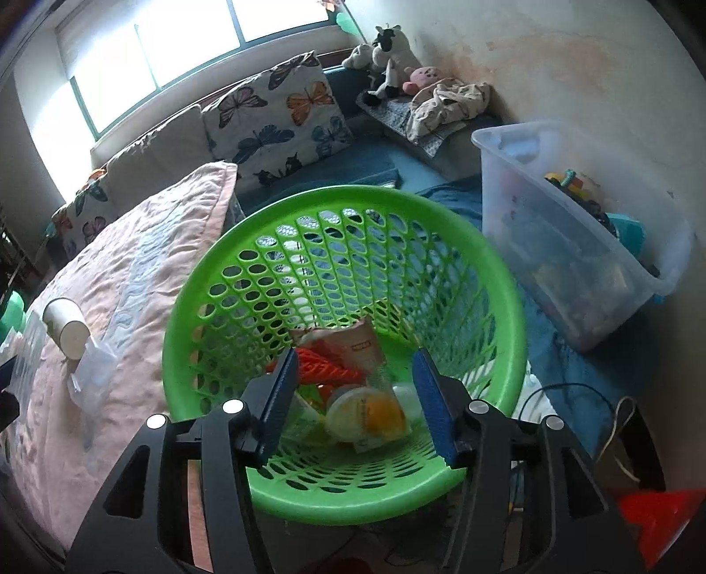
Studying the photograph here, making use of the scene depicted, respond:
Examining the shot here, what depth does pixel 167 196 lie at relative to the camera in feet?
1.385

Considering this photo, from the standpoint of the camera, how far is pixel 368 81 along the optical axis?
1007 mm

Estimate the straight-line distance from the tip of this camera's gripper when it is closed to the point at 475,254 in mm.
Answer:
125

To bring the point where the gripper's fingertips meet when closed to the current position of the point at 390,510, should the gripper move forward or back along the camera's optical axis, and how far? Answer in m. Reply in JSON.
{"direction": "back", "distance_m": 0.029}

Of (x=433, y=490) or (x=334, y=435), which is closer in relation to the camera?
(x=433, y=490)

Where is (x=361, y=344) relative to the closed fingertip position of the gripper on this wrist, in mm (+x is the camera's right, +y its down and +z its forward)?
(5, 27, 156)

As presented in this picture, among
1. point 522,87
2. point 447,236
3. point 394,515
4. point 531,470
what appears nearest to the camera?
point 531,470

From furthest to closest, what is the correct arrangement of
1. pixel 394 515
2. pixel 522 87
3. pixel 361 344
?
1. pixel 522 87
2. pixel 361 344
3. pixel 394 515

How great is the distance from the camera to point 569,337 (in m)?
0.377

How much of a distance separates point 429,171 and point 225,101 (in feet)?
2.840

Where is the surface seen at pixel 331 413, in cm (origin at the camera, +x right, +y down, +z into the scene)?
(-2.3, 12.5, 24.6)

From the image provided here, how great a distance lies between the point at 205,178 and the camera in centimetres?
40.6

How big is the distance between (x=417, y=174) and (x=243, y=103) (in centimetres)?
75.5

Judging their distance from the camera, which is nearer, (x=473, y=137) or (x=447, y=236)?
(x=447, y=236)

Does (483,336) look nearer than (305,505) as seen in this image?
No

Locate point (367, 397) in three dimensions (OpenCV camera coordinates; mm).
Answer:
(12, 108, 247)

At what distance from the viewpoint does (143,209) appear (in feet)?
1.383

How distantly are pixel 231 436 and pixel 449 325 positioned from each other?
24.0 centimetres

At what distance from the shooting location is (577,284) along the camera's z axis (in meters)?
0.328

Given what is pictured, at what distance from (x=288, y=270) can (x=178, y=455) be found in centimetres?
25.8

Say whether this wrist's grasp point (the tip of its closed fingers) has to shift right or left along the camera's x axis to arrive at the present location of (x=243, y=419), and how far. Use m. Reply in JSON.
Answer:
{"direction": "left", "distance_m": 0.035}

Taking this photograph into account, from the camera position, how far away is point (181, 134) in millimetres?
840

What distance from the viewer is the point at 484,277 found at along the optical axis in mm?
186

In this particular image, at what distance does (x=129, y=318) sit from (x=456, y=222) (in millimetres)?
346

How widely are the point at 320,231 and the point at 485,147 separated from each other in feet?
1.112

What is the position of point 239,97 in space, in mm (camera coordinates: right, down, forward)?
(-468, -760, 840)

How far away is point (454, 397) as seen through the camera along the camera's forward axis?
3.19 inches
